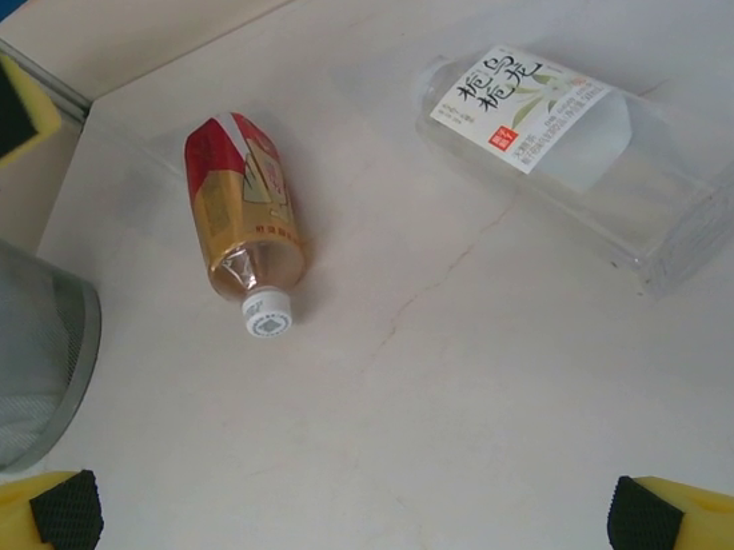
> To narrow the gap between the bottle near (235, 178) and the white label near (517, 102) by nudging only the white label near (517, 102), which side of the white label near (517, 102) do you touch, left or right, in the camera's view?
right
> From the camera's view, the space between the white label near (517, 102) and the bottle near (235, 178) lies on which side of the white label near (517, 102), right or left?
left
